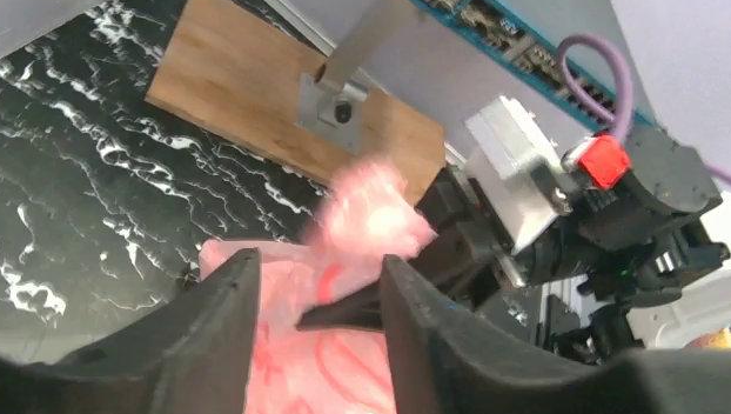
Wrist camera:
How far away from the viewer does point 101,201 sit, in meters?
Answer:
Approximately 0.448 m.
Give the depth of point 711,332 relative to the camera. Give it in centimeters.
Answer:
Its depth is about 58.7 cm.
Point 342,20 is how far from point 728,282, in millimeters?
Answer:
I'd say 614 mm.
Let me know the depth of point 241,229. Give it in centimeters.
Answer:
Somewhere near 53.0 cm.
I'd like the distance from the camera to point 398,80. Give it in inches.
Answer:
Looks like 33.8 in.
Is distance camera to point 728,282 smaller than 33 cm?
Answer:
nope
